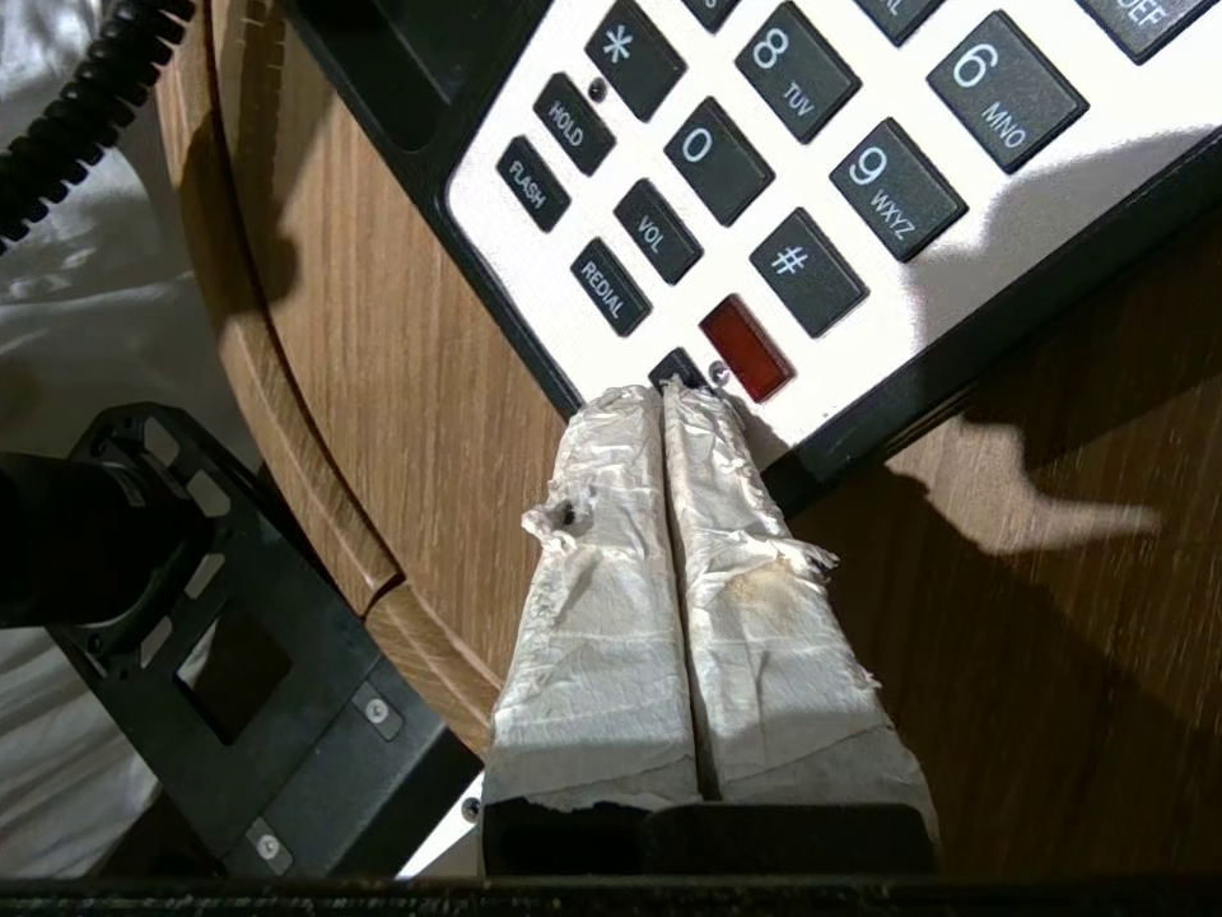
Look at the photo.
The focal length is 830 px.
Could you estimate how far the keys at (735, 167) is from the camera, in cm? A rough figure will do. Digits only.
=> 13
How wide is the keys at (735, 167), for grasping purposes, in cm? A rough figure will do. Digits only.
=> 1
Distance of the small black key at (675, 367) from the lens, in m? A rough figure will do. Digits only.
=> 0.14
